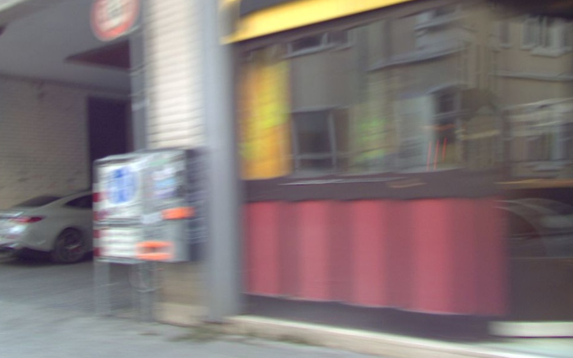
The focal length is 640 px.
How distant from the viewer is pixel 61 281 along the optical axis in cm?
968

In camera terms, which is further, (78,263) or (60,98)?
(60,98)

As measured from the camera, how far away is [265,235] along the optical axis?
18.9ft

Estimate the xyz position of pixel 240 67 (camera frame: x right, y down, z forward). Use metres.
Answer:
(-0.43, -1.00, 5.93)

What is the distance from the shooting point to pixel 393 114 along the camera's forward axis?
16.2 feet

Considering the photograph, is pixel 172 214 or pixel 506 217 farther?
pixel 172 214

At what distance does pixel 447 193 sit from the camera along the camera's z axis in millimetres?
4695

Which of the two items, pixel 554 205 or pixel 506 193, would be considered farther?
pixel 554 205

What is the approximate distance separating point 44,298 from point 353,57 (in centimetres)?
489

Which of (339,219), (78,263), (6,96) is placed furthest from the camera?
(6,96)

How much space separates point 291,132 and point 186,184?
1077mm

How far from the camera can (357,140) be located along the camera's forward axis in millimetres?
6381

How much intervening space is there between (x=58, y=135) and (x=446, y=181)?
39.1 feet

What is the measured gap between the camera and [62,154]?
577 inches

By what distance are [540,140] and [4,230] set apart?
917 cm

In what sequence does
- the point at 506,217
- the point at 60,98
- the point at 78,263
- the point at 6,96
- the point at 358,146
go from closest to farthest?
1. the point at 506,217
2. the point at 358,146
3. the point at 78,263
4. the point at 6,96
5. the point at 60,98

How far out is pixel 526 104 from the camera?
9079 millimetres

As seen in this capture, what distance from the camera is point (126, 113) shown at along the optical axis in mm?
16923

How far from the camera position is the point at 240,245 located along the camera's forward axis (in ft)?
19.4

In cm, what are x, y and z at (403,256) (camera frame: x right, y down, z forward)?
(89, 58, 491)

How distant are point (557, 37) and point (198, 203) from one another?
3479mm

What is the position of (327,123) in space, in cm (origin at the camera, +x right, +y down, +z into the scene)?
(41, -54, 642)

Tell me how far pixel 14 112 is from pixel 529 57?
10.6 metres
